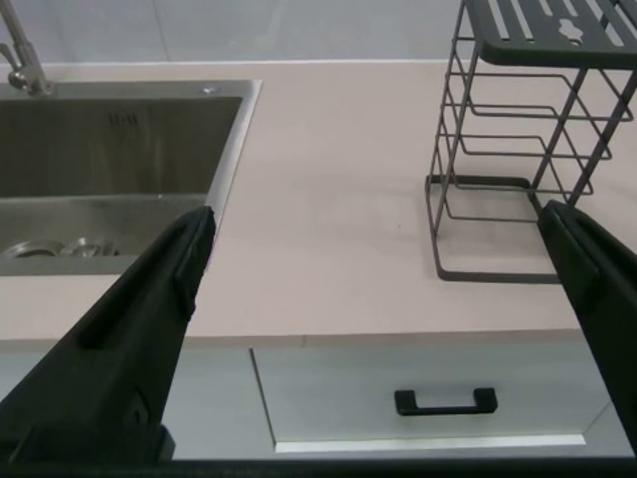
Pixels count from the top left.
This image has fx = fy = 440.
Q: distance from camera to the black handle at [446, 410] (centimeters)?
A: 42.2 centimeters
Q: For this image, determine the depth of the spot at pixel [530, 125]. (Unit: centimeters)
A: 57.4 centimeters
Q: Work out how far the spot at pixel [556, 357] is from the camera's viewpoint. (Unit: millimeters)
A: 372 millimeters
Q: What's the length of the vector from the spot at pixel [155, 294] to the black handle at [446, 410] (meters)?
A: 0.398 meters
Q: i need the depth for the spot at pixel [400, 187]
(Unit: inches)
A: 18.5 inches
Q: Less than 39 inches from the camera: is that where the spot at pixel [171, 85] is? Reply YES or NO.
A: YES
